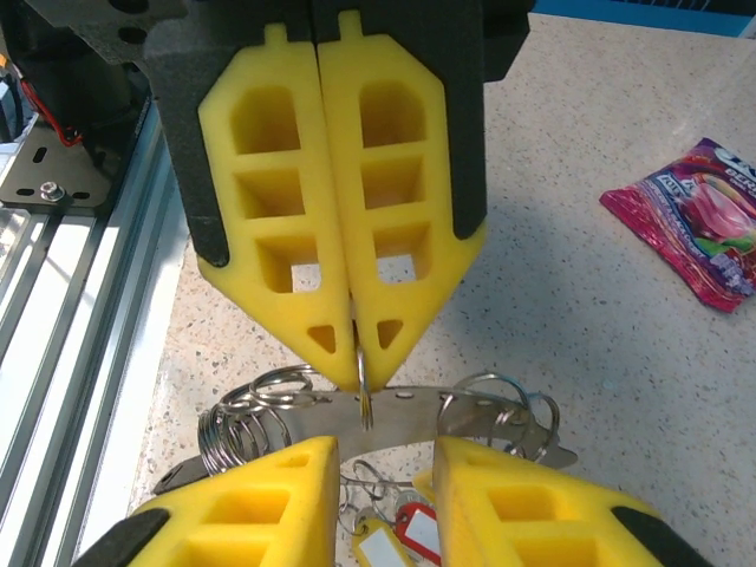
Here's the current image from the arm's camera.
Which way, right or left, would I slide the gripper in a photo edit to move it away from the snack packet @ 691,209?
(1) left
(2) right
(1) left
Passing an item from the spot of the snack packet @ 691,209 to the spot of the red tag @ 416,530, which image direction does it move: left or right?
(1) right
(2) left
(2) left
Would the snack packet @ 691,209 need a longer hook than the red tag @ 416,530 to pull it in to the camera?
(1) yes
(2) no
(1) yes
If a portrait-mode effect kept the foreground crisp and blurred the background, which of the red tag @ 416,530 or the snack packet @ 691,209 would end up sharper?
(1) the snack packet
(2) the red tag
(2) the red tag
